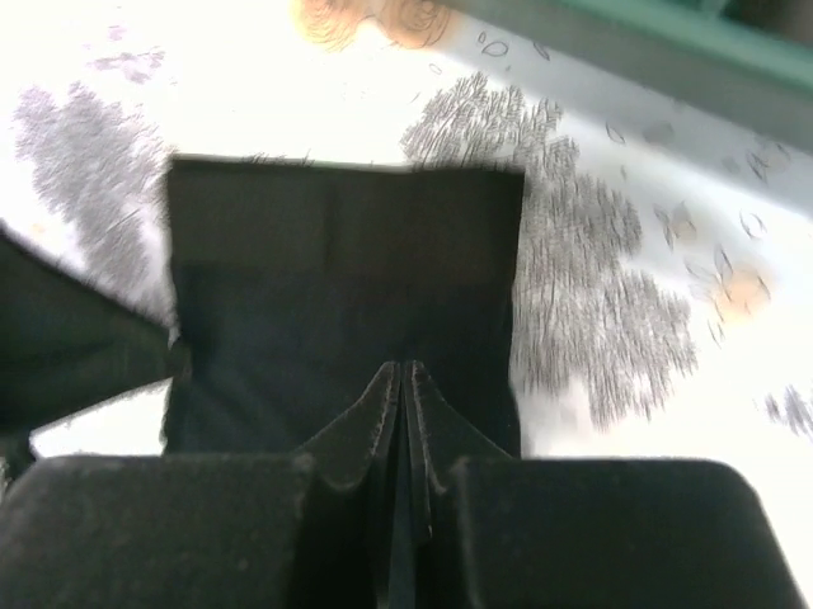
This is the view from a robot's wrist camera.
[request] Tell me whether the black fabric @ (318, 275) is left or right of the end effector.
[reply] Left
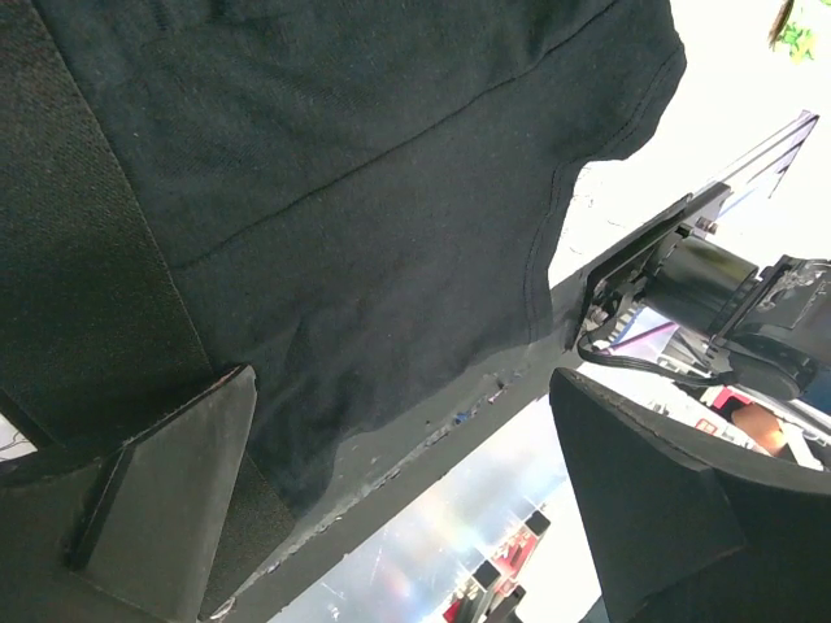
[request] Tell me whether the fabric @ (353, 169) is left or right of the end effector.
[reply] Left
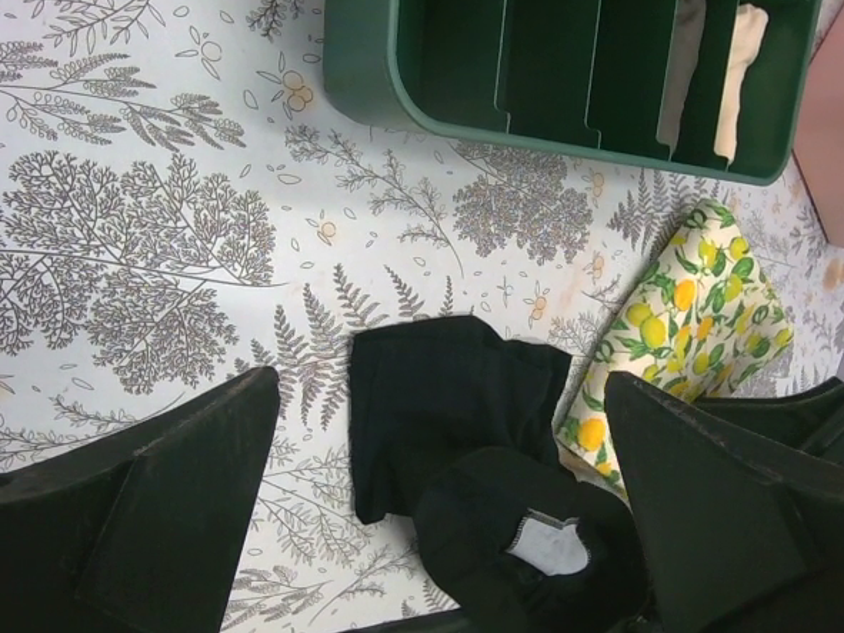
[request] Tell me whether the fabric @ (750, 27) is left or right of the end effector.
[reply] Right
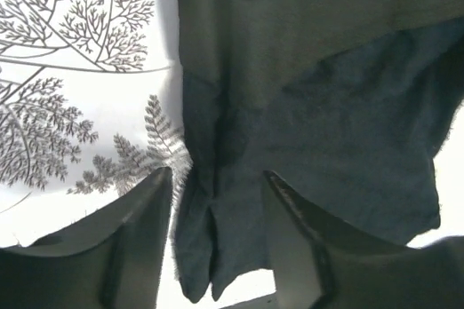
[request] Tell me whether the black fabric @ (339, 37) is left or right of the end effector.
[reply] Right
